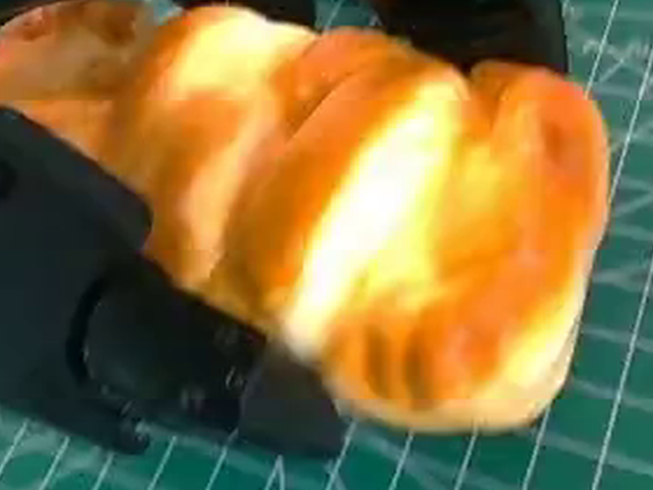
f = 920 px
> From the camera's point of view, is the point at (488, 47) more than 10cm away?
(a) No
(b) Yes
(b) Yes
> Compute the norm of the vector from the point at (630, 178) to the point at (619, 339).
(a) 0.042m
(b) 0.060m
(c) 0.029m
(c) 0.029m
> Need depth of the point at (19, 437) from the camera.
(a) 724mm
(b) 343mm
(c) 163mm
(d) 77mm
(c) 163mm
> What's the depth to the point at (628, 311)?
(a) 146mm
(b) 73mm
(a) 146mm
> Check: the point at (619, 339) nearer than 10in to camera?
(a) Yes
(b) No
(a) Yes
